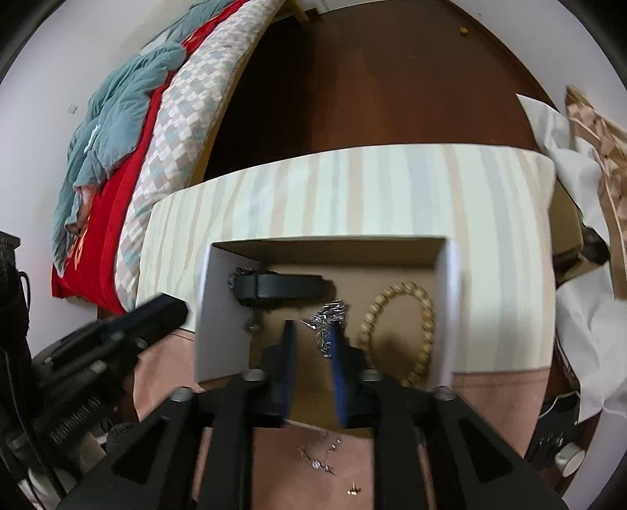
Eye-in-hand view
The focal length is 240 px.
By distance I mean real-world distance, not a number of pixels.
- What's the distance between the spot at (320, 308) and the spot at (279, 148)?
- approx. 0.817m
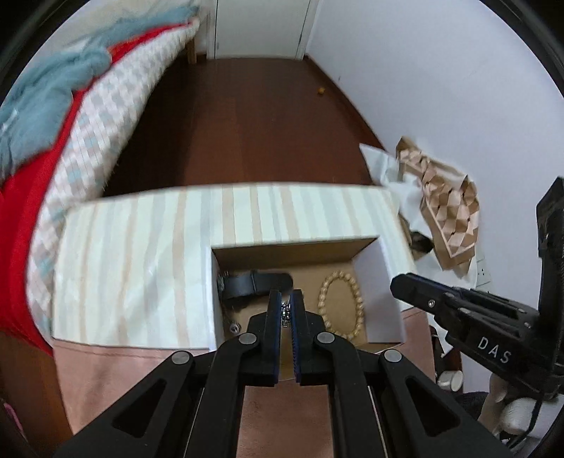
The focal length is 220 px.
- What's the distance between the spot at (382, 314) and the spot at (182, 168)?
- approx. 0.885m
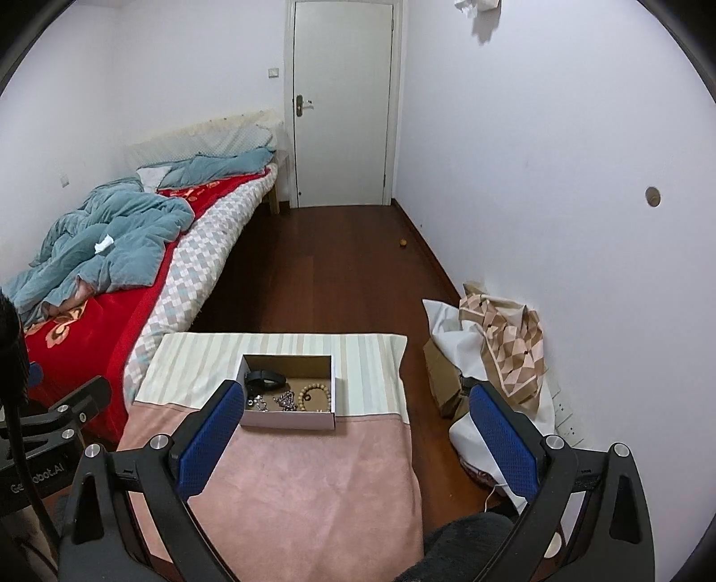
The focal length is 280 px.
- What's the distance between the spot at (313, 203) and the spot at (258, 207)?
- approx. 0.503m
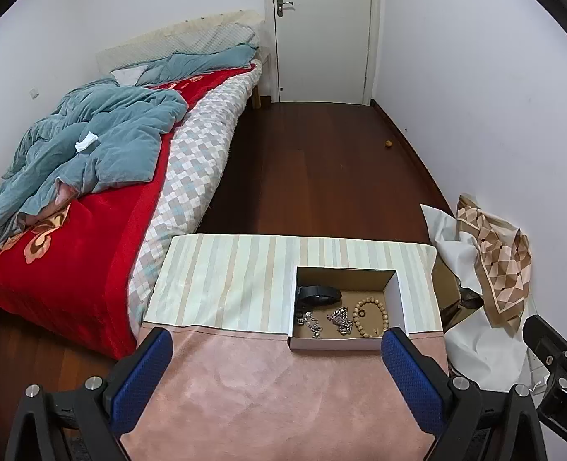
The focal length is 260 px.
- What's the distance between the spot at (220, 221) and the spot at (182, 339)?
- approx. 0.814m
